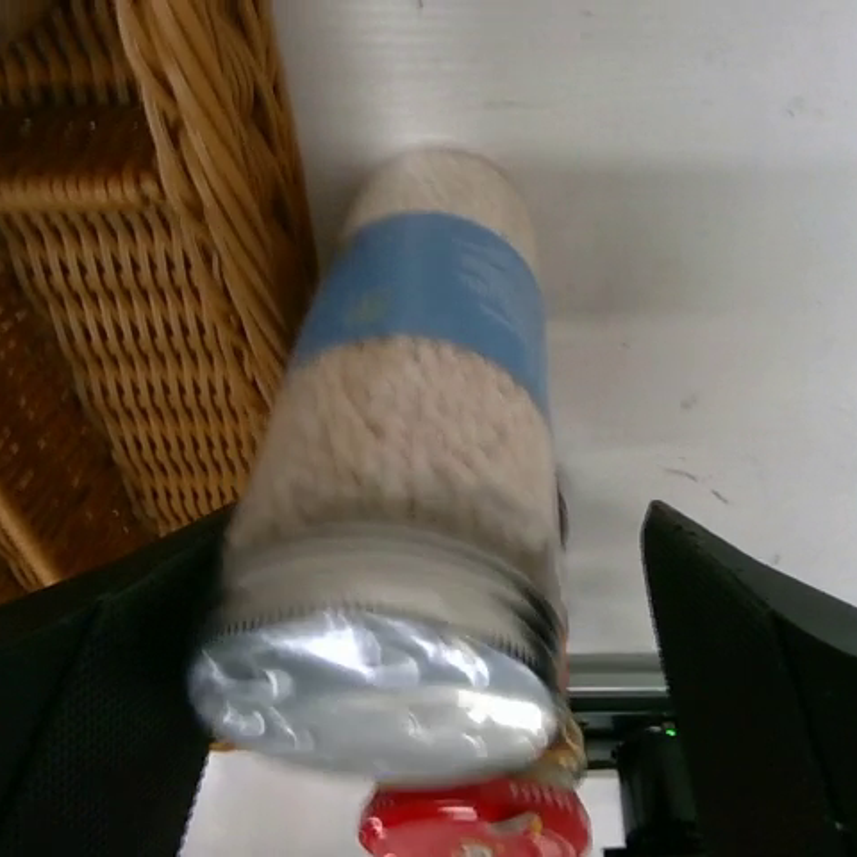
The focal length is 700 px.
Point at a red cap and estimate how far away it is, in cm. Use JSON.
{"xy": [509, 816], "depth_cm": 18.0}
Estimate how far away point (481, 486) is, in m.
0.111
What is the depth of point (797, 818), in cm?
7.8
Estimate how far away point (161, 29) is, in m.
0.120
